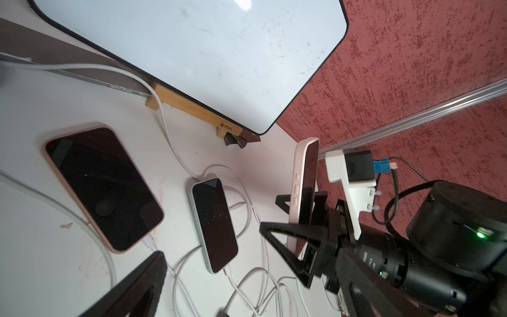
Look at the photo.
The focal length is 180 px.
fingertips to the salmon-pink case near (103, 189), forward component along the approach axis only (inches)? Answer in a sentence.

Measured along the approach axis, the fingertips are short of the salmon-pink case near (103, 189) by 4.7 in.

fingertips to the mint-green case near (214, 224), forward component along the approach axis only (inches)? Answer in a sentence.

Measured along the approach axis, the fingertips are short of the mint-green case near (214, 224) by 7.0 in.

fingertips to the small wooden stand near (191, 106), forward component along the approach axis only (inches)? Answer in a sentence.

Measured along the approach axis, the fingertips are short of the small wooden stand near (191, 106) by 10.1 in.

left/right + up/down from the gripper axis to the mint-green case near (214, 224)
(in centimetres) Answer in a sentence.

Aligning the claw with the mint-green case near (214, 224) in the tool frame takes 7.0 cm left and 16.5 cm down.

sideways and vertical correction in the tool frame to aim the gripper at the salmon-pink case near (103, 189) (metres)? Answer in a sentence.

The alignment correction needed for the salmon-pink case near (103, 189) in the end effector's frame is 0.187 m left and 0.047 m down.

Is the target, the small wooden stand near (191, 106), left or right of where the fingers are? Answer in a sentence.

Measured against the claw, the small wooden stand near (191, 106) lies left.

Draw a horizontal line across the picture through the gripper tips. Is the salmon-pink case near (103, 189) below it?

No.

